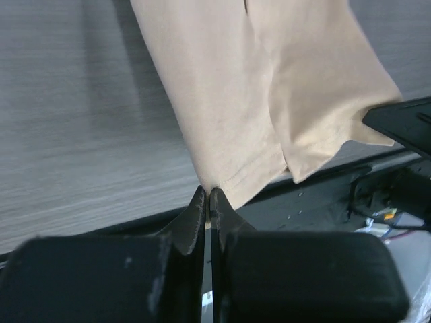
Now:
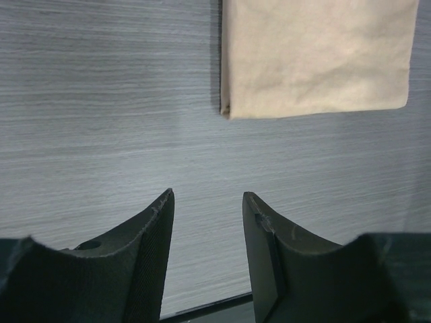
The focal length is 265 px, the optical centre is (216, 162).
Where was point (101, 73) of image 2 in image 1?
out of view
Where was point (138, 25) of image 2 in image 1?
out of view
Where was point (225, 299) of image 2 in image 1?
[159, 213]
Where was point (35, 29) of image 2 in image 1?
out of view
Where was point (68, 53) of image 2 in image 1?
out of view
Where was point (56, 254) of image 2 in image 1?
on the gripper
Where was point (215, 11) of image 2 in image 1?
out of view
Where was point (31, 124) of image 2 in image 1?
out of view
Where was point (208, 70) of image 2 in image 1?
out of view
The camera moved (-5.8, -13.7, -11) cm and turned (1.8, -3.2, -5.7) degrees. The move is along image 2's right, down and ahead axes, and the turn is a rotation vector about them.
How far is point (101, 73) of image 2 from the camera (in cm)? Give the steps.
Match in image 1: out of view, so can't triangulate
Depth by eye: about 21.8 cm
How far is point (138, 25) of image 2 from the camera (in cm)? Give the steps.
Match in image 1: out of view, so can't triangulate
Depth by eye: about 21.5 cm
